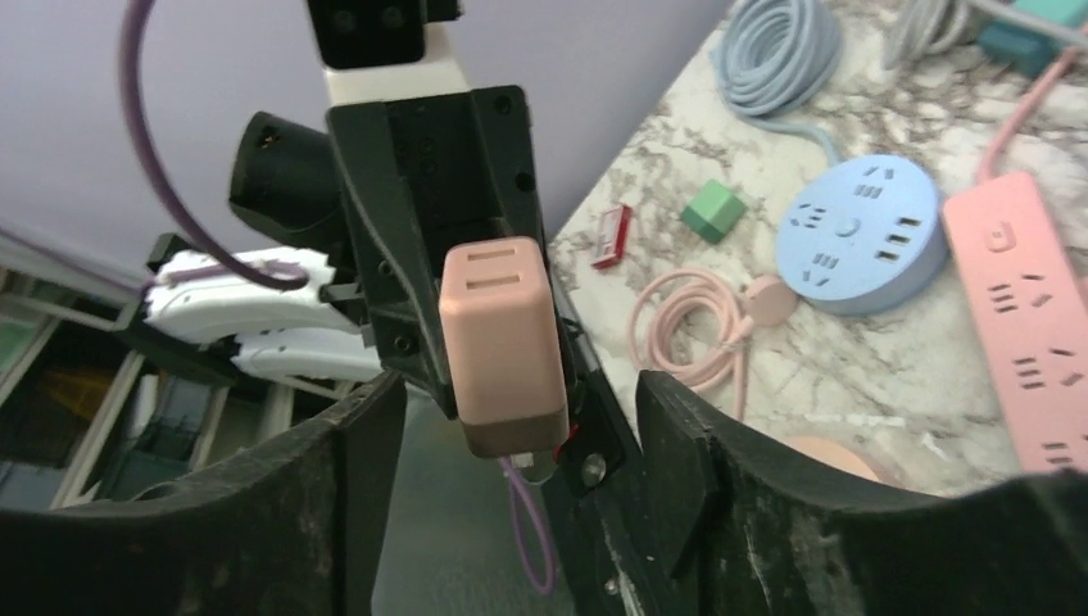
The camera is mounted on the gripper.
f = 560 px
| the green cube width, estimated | 1.7 inches |
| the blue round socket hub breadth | 4.2 inches |
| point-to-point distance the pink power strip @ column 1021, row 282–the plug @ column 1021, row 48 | 6.1 inches |
